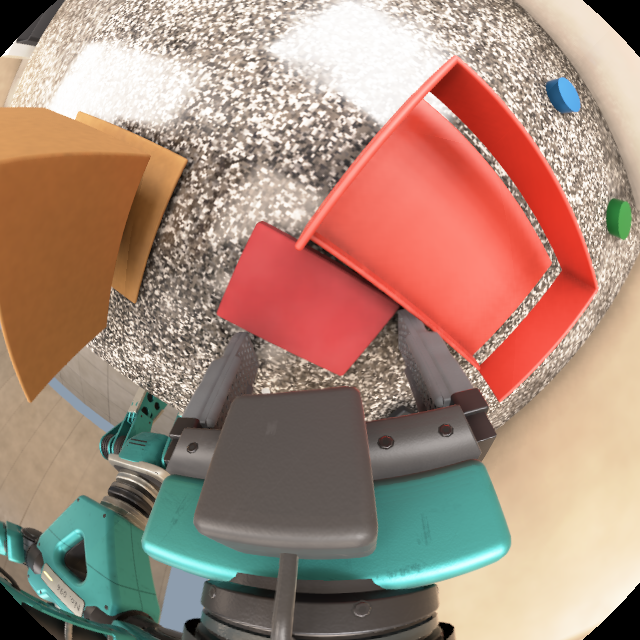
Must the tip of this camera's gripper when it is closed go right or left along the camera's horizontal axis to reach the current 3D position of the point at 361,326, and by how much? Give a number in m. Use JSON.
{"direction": "right", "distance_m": 0.022}

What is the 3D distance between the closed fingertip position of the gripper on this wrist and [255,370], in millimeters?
50

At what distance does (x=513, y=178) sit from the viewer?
88 millimetres

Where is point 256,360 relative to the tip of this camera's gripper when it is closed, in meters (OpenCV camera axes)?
(-0.046, 0.015, 0.006)

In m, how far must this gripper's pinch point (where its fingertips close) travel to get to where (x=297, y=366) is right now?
0.04

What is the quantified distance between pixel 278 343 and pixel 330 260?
62 mm

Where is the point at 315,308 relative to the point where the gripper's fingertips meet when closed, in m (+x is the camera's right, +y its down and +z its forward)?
(-0.005, -0.019, -0.013)

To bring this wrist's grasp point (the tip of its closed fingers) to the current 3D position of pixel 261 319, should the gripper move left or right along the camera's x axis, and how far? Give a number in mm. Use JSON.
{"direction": "left", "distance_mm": 38}

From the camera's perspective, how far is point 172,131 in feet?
0.33

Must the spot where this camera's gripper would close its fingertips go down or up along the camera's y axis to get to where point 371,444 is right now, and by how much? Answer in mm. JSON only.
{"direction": "down", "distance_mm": 22}

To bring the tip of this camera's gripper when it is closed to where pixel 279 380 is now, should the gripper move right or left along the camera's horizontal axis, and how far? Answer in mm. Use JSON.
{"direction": "left", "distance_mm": 34}

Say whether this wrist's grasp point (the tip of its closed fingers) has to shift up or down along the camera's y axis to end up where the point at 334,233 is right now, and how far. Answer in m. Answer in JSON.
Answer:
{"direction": "up", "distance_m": 0.057}

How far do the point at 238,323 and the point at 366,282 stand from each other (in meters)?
0.08

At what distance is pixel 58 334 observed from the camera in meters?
0.07

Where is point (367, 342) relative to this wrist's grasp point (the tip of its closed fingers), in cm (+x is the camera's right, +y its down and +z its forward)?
(2.7, 0.2, -0.2)

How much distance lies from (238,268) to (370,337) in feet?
0.29

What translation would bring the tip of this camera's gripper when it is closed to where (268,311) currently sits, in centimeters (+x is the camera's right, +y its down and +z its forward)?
(-3.3, -1.7, -1.2)

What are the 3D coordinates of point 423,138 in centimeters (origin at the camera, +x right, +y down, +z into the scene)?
(5.3, -9.4, 9.7)

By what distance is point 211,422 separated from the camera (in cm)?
9.2

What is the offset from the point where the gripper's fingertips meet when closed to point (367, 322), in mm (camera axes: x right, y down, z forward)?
(26, -11, -9)
